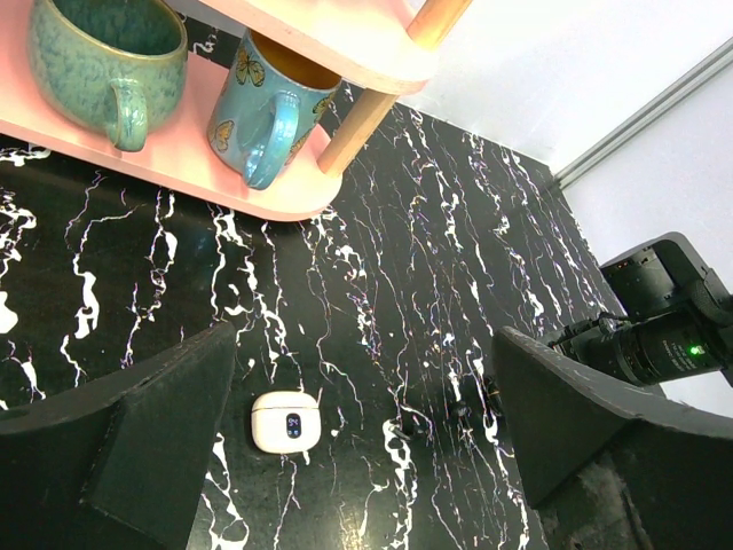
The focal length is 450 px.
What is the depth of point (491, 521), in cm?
41.4
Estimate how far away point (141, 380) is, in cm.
9.2
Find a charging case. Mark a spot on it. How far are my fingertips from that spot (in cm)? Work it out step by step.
Where the fingertips would meet: pixel (362, 337), depth ≈ 14.9 cm
Charging case: pixel (286, 417), depth ≈ 33.1 cm
Ahead = object depth - fingertip depth = 33.1 - 14.9 = 18.2 cm
Right of the fingertips ≈ -5.8 cm
Down from the fingertips ≈ 8.3 cm
Distance = √(ahead² + right² + down²) = √(18.2² + (-5.8)² + 8.3²) = 20.8 cm
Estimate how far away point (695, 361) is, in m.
0.352
